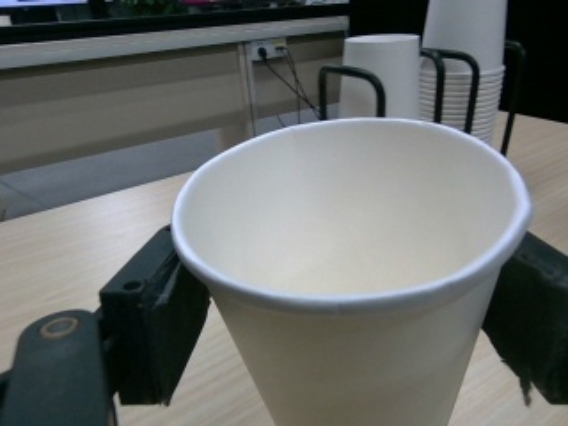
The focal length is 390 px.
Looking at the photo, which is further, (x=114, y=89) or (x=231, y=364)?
(x=114, y=89)

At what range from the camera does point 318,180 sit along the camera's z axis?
0.114 m

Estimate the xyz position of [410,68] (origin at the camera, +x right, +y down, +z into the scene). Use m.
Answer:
(0.091, -0.103, 0.270)

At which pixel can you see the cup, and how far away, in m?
(348, 267), 0.128 m

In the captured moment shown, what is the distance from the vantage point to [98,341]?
6.3 cm

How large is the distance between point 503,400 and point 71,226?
1.199 feet

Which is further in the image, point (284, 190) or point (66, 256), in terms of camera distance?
point (66, 256)

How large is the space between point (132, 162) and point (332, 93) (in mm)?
1283

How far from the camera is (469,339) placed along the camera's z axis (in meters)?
0.069

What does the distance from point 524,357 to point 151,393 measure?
0.074 m

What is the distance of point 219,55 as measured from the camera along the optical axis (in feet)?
5.290

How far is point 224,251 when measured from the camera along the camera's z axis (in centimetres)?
9.3

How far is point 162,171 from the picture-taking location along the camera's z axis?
222.3 centimetres

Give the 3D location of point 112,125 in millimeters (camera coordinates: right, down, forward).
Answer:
(-663, -342, 1536)

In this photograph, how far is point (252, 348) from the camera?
0.227ft

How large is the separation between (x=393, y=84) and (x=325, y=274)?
0.191 meters

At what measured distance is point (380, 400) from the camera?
0.068 m

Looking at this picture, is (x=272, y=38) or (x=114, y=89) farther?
(x=272, y=38)
